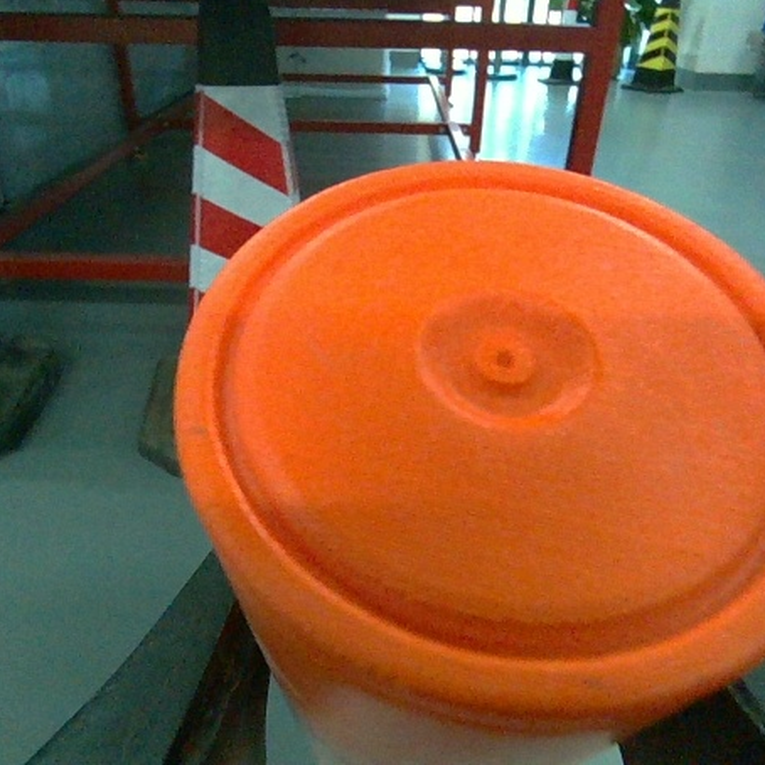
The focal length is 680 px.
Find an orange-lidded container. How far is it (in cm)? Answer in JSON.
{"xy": [513, 430], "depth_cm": 6.3}
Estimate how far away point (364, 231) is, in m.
0.064
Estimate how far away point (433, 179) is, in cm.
6.5
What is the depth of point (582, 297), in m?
0.062
